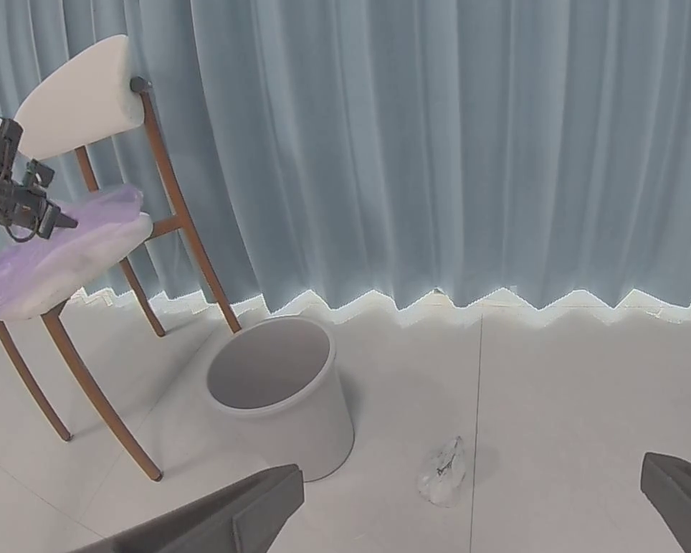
Q: What depth does the camera see the point at column 556, row 29 at?
A: 54.5 cm
Q: Check: the point at column 571, row 115 nearer than 100 cm to camera? Yes or no?
A: yes
Q: distance camera the point at column 685, row 152
A: 55.5 cm
